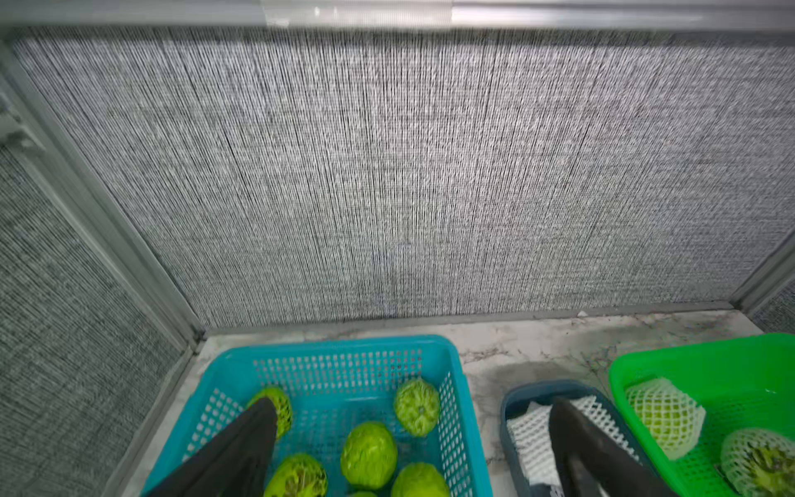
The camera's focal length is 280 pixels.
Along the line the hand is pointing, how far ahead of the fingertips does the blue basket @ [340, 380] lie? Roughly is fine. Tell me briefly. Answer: 9 inches from the fingertips.
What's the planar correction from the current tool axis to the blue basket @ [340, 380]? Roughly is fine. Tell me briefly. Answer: Move 4 inches to the left and 11 inches down.
